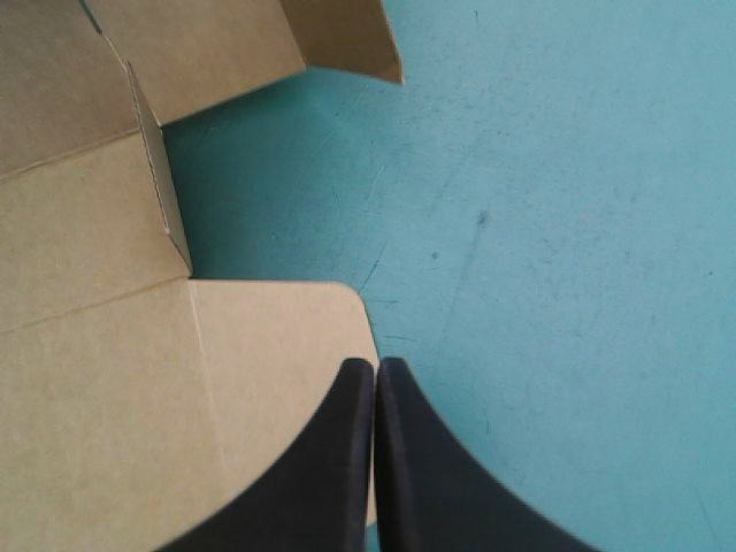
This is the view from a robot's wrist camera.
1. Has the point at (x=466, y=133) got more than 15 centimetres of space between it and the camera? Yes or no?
Yes
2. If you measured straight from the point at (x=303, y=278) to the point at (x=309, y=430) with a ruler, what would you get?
26.6 centimetres or so.
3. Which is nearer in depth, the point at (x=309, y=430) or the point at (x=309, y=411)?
Pretty sure it's the point at (x=309, y=430).
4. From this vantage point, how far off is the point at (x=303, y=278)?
35.3 centimetres, roughly.
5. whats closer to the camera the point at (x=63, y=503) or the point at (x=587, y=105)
It's the point at (x=63, y=503).
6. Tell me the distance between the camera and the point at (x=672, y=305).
Roughly 33.0 centimetres.
